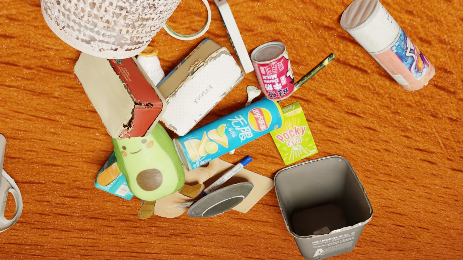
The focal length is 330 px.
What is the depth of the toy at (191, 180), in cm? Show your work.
Opposite edges: (139, 217), (220, 161)
Actual size parallel to the image plane ≈ 23.4 cm
Size in pixels = sqrt((220 - 139)^2 + (217 - 161)^2) = 98 px
Distance = focal length * actual size / size in pixels = 330 * 23.4 / 98 = 78.8 cm
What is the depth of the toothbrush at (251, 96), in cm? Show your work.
Opposite edges: (258, 88), (229, 153)
Actual size parallel to the image plane ≈ 15.7 cm
Size in pixels = sqrt((258 - 229)^2 + (153 - 88)^2) = 71 px
Distance = focal length * actual size / size in pixels = 330 * 15.7 / 71 = 73.0 cm
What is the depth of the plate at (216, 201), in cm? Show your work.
Opposite edges: (189, 216), (253, 185)
Actual size parallel to the image plane ≈ 17.4 cm
Size in pixels = sqrt((253 - 189)^2 + (216 - 185)^2) = 71 px
Distance = focal length * actual size / size in pixels = 330 * 17.4 / 71 = 80.9 cm
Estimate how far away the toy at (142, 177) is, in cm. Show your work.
Opposite edges: (95, 183), (201, 189)
Actual size parallel to the image plane ≈ 21.5 cm
Size in pixels = sqrt((201 - 95)^2 + (189 - 183)^2) = 106 px
Distance = focal length * actual size / size in pixels = 330 * 21.5 / 106 = 66.9 cm
